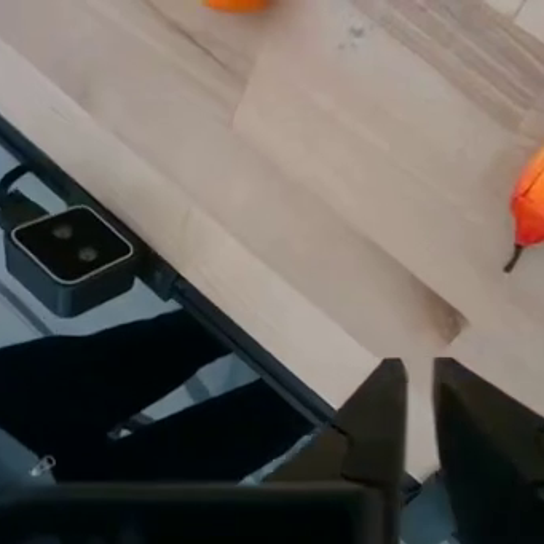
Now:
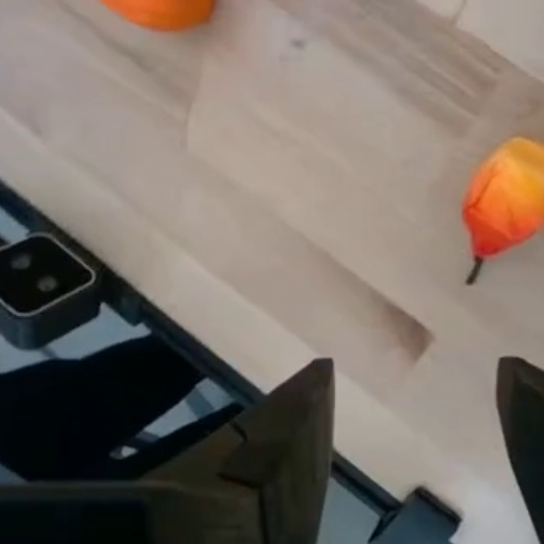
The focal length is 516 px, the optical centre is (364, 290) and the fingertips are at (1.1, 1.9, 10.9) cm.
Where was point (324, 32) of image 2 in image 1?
[385, 22]
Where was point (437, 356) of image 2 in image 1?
[470, 341]
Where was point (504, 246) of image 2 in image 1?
out of view
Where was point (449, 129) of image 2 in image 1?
[501, 121]
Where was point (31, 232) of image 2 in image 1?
[71, 204]
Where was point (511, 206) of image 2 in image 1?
out of view
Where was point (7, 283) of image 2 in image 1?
[49, 250]
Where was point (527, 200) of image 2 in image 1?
out of view
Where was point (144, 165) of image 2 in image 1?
[191, 143]
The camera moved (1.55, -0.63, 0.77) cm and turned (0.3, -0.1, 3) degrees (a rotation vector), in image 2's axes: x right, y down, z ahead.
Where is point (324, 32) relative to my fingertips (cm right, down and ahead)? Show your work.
Same point in image 1: (385, 22)
Lens distortion: small
Without the rotation = (385, 22) rotated by (-0.3, 0.1, -3) degrees = (372, 25)
Disparity in x = 372 - 324 = 48 px
Pixels from centre = 372 - 364 = 8 px
Depth = (focal length * move right - pixels from centre * move ahead) / disparity = (516 * 1.55 - 8 * 0.77) / 48 = (799.8 - 6.16) / 48 = 793.64 / 48 = 16.5 cm
Right of the camera = (x - centre x) * depth / focal length = (324 - 364) * 16.5 / 516 = -1.3 cm
Down from the camera = (y - centre y) * depth / focal length = (32 - 290) * 16.5 / 516 = -8.2 cm
From the fingertips = (right, down, depth) - fingertips = (-1.3, -8.2, 16.5) - (1.1, 1.9, 10.9) = (-2.4, -10.1, 5.6) cm
Between the fingers? no
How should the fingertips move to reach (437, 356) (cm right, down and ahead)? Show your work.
Same point in image 1: (470, 341)
Lens distortion: small
Without the rotation = (470, 341) rotated by (-0.3, 0.1, -3) degrees = (474, 338)
Disparity in x = 474 - 437 = 37 px
Pixels from centre = 474 - 364 = 110 px
Depth = (focal length * move right - pixels from centre * move ahead) / disparity = (516 * 1.55 - 110 * 0.77) / 37 = (799.8 - 84.7) / 37 = 715.1 / 37 = 19.3 cm
Right of the camera = (x - centre x) * depth / focal length = (437 - 364) * 19.3 / 516 = 2.7 cm
Down from the camera = (y - centre y) * depth / focal length = (356 - 290) * 19.3 / 516 = 2.5 cm
From the fingertips = (right, down, depth) - fingertips = (2.7, 2.5, 19.3) - (1.1, 1.9, 10.9) = (1.6, 0.6, 8.4) cm
Between the fingers? no
